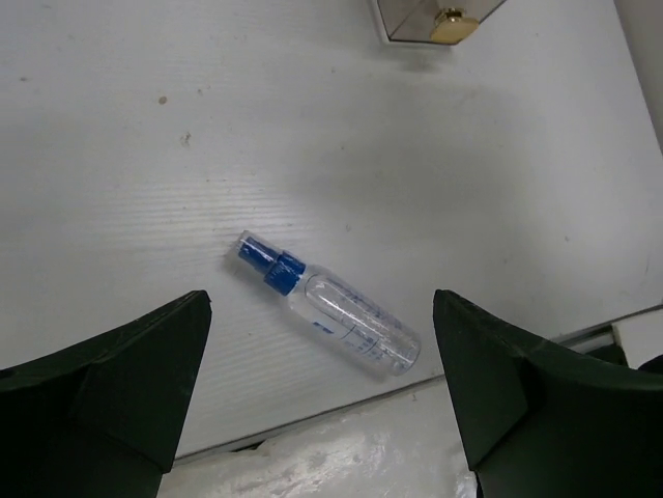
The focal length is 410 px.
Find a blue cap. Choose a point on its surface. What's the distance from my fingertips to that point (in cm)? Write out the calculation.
Where the fingertips would meet: pixel (318, 299), depth ≈ 14.9 cm
Blue cap: pixel (282, 269), depth ≈ 23.4 cm
Forward = object depth - fingertip depth = 23.4 - 14.9 = 8.5 cm
Right of the fingertips ≈ -2.4 cm
Down from the fingertips ≈ -0.8 cm
Straight-line distance = √(forward² + right² + down²) = √(8.5² + (-2.4)² + (-0.8)²) = 8.9 cm
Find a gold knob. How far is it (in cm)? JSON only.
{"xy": [452, 28], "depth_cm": 32.7}
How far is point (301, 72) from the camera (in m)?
0.30
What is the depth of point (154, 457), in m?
0.10
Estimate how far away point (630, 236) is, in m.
0.43
